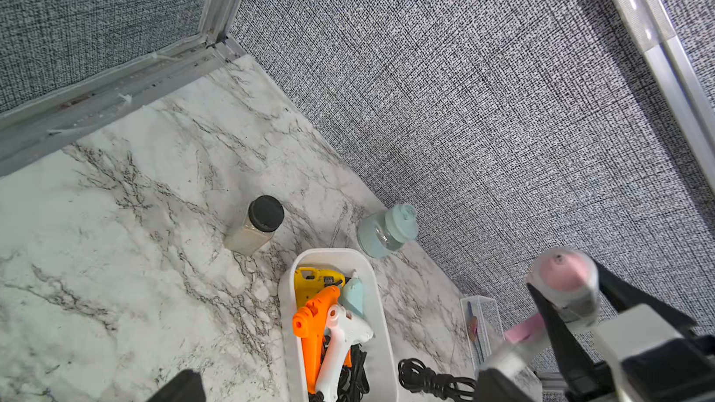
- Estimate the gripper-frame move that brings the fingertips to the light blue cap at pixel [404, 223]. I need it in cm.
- Right: 12.5 centimeters, down: 15.7 centimeters, forward: 40.0 centimeters.
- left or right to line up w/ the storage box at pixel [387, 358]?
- Right.
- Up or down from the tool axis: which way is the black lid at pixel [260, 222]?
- Down.
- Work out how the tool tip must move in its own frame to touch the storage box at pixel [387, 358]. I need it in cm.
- Right: 8.3 centimeters, down: 30.5 centimeters, forward: 25.4 centimeters.
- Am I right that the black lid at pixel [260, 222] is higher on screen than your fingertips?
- Yep.
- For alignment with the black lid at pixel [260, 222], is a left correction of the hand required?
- Yep.
